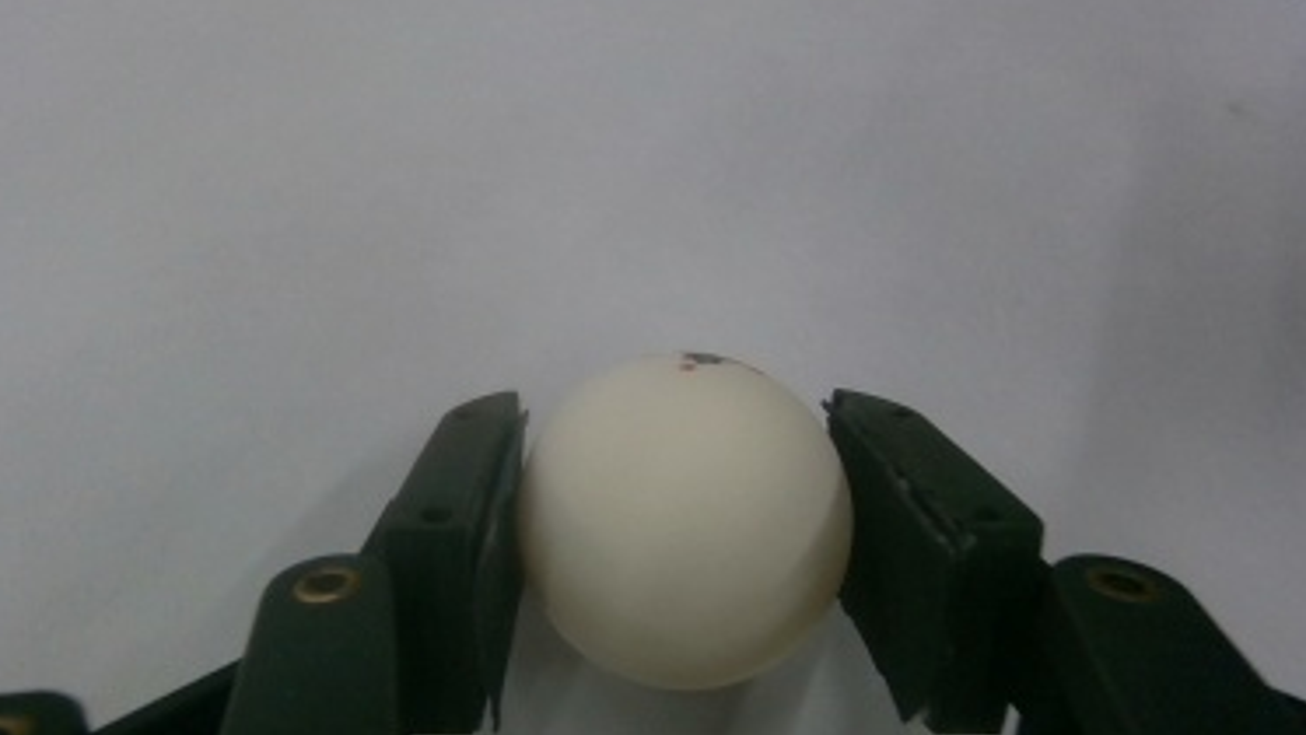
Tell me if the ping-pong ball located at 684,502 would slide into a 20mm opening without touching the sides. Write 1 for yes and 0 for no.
0
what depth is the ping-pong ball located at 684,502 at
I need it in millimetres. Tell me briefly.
68mm.
